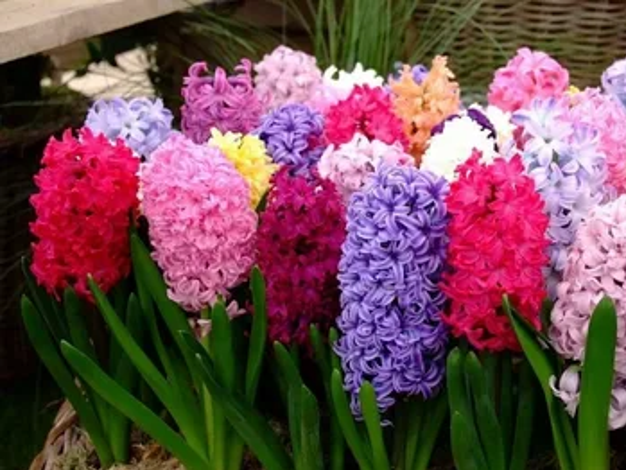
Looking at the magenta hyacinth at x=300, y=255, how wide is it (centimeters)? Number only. 5
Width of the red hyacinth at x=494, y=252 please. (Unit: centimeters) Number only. 5
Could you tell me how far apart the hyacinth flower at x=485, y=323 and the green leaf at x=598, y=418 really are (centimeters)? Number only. 8
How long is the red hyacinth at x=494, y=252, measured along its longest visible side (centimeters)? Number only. 10
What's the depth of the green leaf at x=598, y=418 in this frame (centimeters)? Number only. 103
